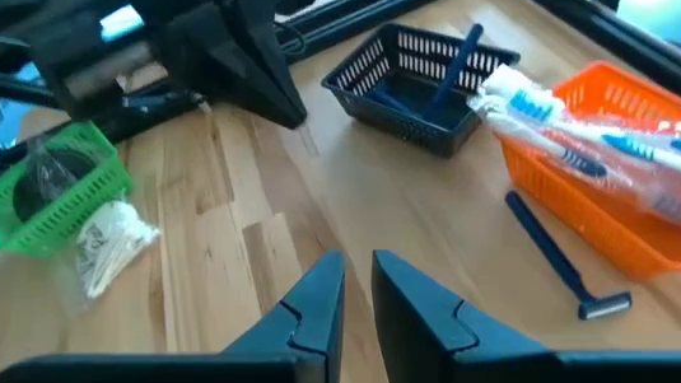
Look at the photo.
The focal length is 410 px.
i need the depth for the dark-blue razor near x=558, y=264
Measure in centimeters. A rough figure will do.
The depth is 31 cm.
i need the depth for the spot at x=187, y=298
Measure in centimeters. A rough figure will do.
The depth is 38 cm.
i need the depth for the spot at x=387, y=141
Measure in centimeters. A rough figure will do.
The depth is 43 cm.
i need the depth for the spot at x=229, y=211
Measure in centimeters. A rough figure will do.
The depth is 43 cm.
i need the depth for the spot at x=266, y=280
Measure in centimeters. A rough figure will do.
The depth is 37 cm.
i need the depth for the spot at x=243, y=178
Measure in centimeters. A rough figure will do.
The depth is 45 cm.
